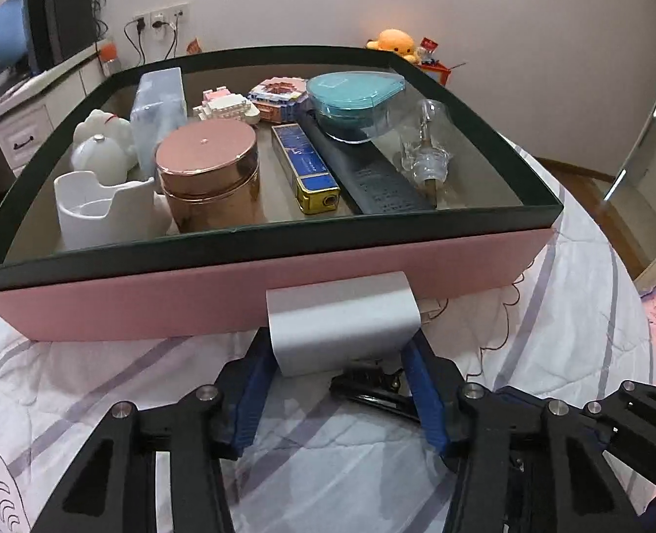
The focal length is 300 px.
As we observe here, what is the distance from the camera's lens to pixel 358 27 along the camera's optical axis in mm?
966

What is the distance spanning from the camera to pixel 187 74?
214 mm

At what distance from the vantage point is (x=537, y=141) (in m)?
1.529

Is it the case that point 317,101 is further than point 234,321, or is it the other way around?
point 317,101

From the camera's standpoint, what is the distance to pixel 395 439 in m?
0.102

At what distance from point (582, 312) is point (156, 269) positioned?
0.222 metres

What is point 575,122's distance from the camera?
4.554 feet

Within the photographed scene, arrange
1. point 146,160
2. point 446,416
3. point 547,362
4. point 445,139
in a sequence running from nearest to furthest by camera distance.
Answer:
point 446,416 < point 547,362 < point 146,160 < point 445,139

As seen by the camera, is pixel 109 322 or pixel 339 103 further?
pixel 339 103

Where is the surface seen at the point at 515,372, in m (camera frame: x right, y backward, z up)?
(0.089, -0.118, -0.052)

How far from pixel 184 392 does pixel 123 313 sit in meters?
0.040

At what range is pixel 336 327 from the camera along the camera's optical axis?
0.311 ft

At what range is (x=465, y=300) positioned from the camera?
142mm

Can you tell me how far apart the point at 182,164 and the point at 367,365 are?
0.107 m

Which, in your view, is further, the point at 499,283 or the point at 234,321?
the point at 499,283

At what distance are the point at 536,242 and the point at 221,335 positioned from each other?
0.495 ft

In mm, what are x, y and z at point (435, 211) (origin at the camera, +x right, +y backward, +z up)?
(35, -92, 18)

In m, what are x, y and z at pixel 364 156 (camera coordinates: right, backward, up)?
(0.023, -0.180, 0.069)

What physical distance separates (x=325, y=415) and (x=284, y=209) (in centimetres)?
10.9

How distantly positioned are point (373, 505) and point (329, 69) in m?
0.318

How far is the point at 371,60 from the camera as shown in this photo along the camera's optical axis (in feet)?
0.792

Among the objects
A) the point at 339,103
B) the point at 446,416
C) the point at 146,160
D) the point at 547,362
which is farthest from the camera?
the point at 339,103

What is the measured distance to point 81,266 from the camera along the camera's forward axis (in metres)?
0.075
